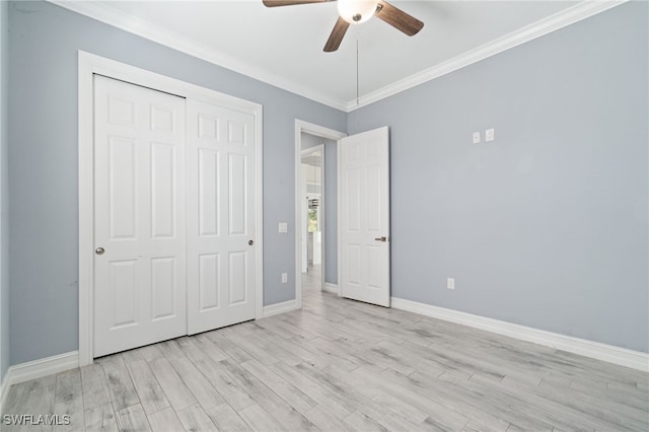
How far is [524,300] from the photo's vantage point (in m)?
2.83

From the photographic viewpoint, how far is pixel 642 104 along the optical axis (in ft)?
7.44

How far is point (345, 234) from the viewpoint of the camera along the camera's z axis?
441 cm

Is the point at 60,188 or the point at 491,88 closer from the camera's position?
the point at 60,188

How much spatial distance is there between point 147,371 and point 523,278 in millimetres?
3387

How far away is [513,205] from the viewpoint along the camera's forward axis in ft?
9.55

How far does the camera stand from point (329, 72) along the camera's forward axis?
11.8 ft

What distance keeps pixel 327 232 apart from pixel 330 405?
3.19 m

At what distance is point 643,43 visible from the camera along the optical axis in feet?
7.42

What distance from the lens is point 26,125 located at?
216 cm

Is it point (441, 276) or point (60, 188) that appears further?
point (441, 276)

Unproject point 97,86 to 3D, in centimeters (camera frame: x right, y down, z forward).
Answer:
(-191, -109, 248)

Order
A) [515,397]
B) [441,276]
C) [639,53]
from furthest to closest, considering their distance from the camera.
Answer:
[441,276] → [639,53] → [515,397]

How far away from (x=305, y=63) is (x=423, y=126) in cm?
160

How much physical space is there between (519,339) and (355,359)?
5.47ft

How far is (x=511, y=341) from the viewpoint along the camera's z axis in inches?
110

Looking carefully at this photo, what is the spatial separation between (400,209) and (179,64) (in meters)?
2.99

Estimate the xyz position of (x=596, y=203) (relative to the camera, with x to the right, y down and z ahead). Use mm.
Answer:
(2273, -106, 2455)

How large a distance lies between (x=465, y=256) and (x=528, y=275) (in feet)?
1.98

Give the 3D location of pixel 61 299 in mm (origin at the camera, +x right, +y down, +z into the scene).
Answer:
(-2036, 647, 2275)

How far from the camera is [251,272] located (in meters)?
3.43

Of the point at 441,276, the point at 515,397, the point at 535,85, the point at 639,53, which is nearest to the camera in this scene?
the point at 515,397

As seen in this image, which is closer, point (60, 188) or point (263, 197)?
point (60, 188)
